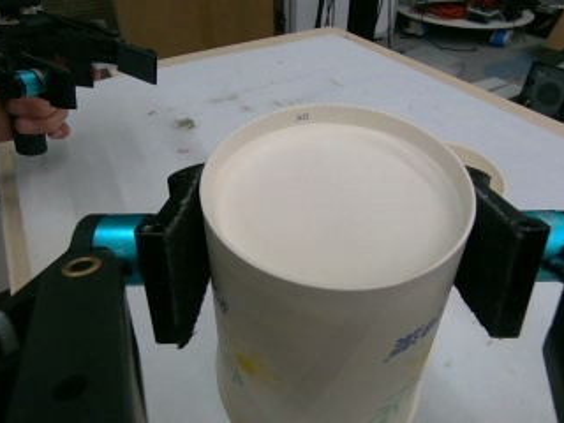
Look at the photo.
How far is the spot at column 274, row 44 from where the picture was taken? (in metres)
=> 0.627 metres.
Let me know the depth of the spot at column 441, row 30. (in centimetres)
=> 277.6 centimetres.
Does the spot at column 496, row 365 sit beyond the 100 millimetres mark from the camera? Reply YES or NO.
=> YES.
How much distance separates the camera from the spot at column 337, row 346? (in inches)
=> 3.0 inches.
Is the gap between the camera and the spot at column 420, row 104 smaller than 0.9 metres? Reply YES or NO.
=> YES.
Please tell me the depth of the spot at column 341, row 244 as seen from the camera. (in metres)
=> 0.075 metres.
